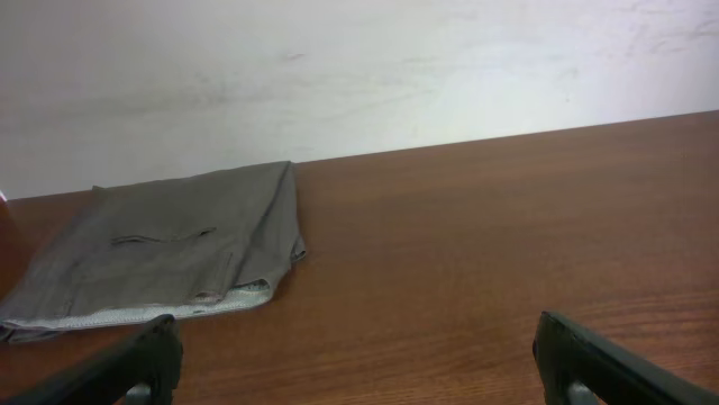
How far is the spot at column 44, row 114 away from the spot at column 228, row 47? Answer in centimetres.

30.4 cm

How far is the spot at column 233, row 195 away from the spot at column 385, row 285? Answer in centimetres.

24.1 cm

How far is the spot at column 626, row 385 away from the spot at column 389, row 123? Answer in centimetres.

56.8 cm

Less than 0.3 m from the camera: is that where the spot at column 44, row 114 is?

no

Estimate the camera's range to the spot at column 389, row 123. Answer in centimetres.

60.7 cm

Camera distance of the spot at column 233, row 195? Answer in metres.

0.473 m

